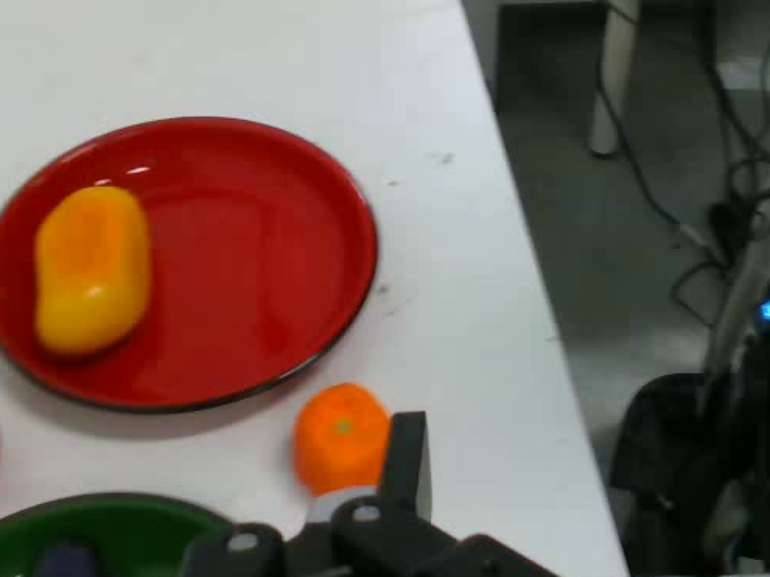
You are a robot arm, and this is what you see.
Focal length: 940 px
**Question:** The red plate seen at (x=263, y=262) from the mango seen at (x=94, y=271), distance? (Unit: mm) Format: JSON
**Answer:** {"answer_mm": 112}

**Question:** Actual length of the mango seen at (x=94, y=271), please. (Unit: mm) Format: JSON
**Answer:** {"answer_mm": 106}

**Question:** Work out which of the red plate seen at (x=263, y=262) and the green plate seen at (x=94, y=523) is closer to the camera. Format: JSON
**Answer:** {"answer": "green plate"}

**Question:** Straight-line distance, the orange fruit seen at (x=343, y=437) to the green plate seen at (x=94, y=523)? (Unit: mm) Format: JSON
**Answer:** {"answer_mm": 134}

